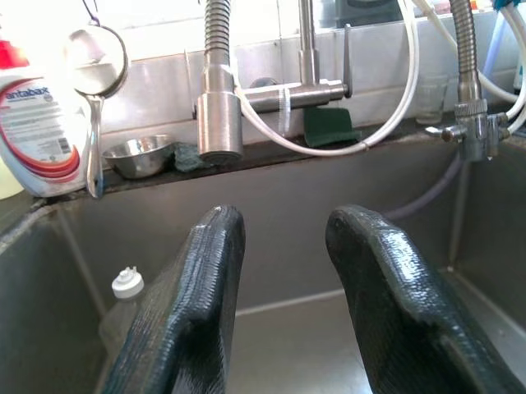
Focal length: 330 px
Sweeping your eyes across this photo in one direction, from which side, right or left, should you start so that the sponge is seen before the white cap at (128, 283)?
Right

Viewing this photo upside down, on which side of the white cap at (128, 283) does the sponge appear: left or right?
Left

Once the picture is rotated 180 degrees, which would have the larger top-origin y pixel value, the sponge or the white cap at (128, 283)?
The sponge

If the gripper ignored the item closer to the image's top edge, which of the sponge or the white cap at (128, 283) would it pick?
The white cap

